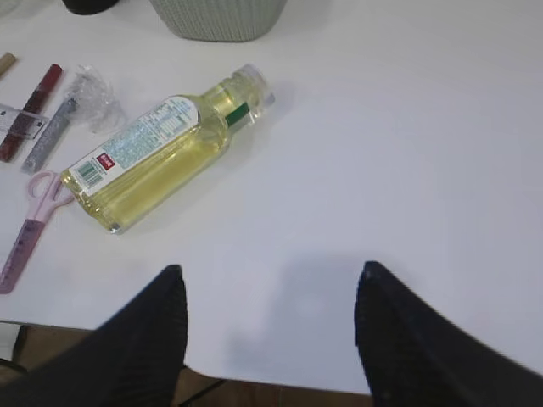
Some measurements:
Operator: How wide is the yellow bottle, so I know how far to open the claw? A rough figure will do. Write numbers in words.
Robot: seventy-one millimetres
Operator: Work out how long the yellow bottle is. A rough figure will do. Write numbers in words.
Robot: one hundred ninety-nine millimetres
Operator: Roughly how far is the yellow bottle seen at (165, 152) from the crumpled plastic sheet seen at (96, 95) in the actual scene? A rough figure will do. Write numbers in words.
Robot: one hundred forty-nine millimetres
